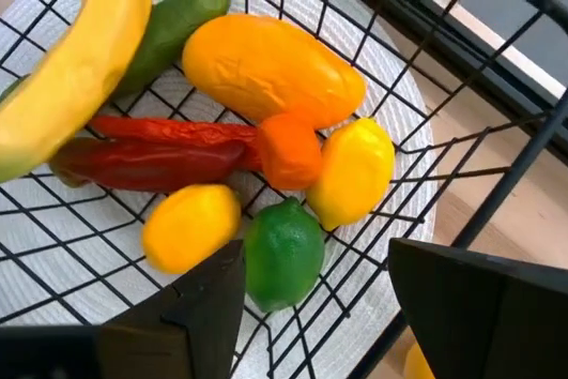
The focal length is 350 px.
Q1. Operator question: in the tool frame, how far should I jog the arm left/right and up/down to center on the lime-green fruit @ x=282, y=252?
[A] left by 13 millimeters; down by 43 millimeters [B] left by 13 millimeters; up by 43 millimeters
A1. [A]

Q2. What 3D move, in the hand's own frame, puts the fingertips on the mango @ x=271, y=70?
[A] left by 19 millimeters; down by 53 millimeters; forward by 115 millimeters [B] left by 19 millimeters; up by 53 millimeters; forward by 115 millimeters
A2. [B]

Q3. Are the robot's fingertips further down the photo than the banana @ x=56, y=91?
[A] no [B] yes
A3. [B]

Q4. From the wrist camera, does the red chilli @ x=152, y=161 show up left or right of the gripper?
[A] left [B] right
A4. [A]

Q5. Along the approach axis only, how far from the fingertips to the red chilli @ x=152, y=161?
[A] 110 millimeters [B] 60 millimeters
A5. [A]

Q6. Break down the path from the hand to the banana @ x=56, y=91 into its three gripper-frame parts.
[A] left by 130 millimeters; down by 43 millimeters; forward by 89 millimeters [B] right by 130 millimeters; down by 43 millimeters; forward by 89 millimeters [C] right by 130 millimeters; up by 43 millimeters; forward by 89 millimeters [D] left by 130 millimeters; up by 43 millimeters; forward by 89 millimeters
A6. [D]

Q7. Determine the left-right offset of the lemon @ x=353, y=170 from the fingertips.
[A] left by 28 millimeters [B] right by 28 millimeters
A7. [B]

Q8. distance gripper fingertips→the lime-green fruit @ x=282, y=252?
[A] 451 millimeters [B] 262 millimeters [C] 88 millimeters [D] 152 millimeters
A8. [C]

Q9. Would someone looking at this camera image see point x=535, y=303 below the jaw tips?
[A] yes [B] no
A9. [A]

